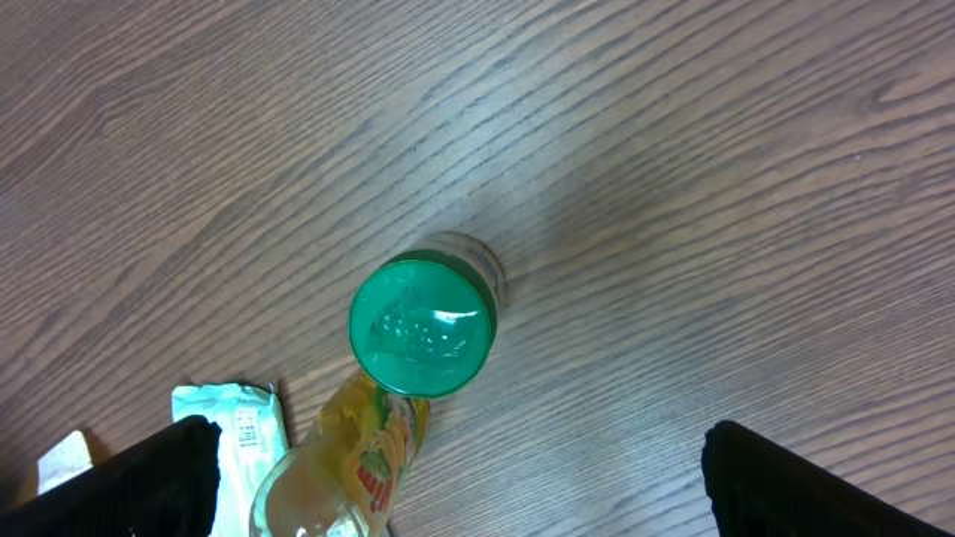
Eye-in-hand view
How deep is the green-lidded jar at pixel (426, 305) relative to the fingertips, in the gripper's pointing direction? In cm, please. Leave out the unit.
11.2
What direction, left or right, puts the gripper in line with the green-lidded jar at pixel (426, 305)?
left
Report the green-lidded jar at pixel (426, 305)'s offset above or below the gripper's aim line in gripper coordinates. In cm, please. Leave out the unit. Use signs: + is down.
3.1
